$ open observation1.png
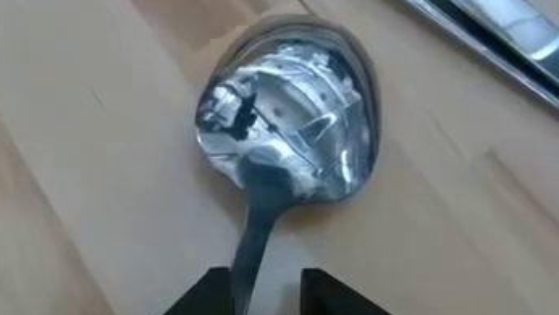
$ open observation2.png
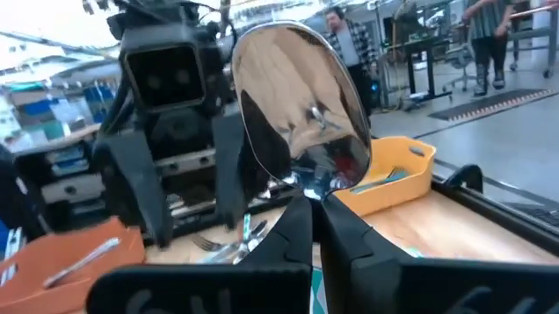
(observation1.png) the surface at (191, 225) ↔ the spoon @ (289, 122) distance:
2.9 cm
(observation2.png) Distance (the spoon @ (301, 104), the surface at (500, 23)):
513.1 cm
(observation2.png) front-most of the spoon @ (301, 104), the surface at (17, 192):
The spoon @ (301, 104)
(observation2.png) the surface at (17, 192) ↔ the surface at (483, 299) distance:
66.4 cm
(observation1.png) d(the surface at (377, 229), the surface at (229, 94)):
4.2 cm
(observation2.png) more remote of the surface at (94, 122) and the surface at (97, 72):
The surface at (97, 72)
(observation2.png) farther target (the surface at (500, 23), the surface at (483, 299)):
The surface at (500, 23)
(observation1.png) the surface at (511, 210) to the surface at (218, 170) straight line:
6.4 cm
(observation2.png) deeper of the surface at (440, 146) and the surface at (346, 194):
The surface at (440, 146)
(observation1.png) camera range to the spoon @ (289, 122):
10.6 cm
